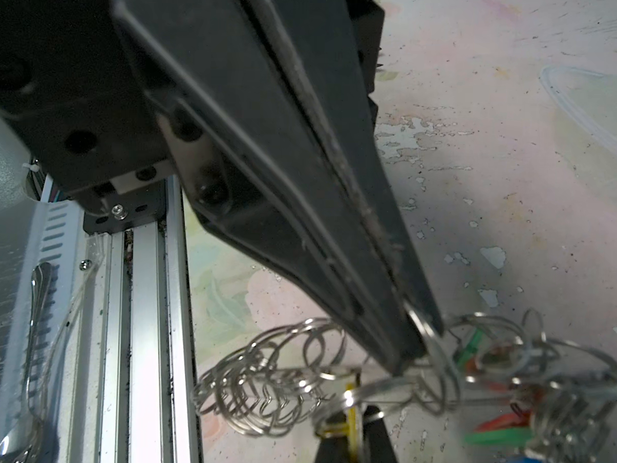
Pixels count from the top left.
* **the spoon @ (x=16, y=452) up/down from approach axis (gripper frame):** 13 centimetres down.
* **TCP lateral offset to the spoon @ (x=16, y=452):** 21 centimetres left.
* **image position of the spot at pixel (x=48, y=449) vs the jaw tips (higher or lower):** Lower.
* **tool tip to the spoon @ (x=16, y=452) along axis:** 8 centimetres.
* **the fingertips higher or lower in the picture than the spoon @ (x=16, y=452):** Higher.
